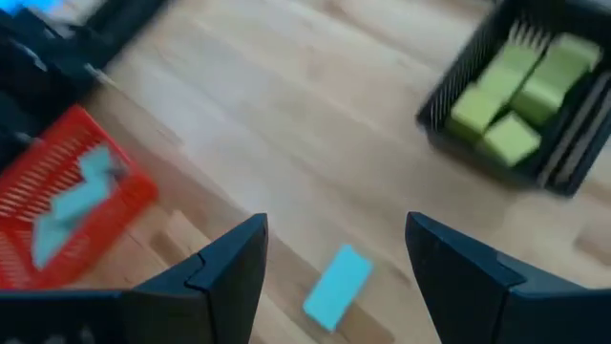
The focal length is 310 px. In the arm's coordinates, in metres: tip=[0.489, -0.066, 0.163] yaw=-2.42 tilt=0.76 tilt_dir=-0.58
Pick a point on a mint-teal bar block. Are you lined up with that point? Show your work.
Mint-teal bar block: at (342, 281)
Going straight down, the gripper lands at: (373, 263)
Offset right in the picture ≈ -0.025 m
Offset up in the picture ≈ -0.014 m
Picture right, in the arm's axes = (cos(yaw), sin(yaw)) = (cos(-2.42), sin(-2.42)) = (-0.751, -0.661)
Picture up, in the arm's axes = (-sin(yaw), cos(yaw)) = (0.661, -0.751)
Move = offset right × picture right + offset up × picture up = -0.025 × (-0.751, -0.661) + (-0.014) × (0.661, -0.751) = (0.010, 0.027) m
Goal = tip + move = (0.489, -0.066) + (0.010, 0.027) = (0.499, -0.039) m
Length of the move = √(0.010² + 0.027²) = 0.029 m
Lined up (within 0.02 m)? 0.029 ≥ 0.02, so no
